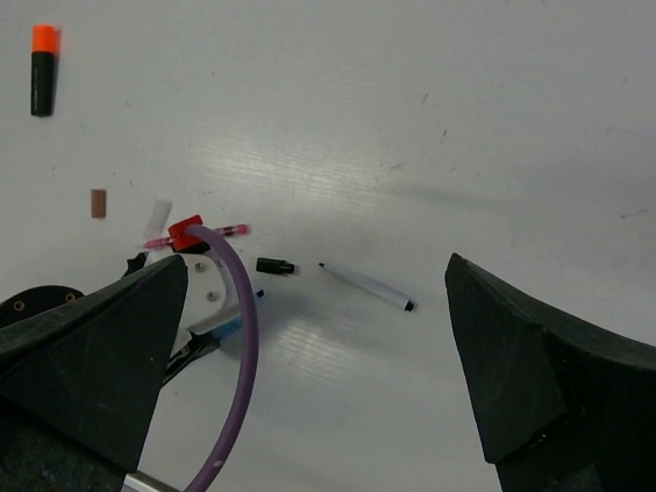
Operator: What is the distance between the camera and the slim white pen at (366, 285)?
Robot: 15.2 in.
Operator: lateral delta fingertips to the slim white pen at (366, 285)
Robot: Right by 1.4 in.
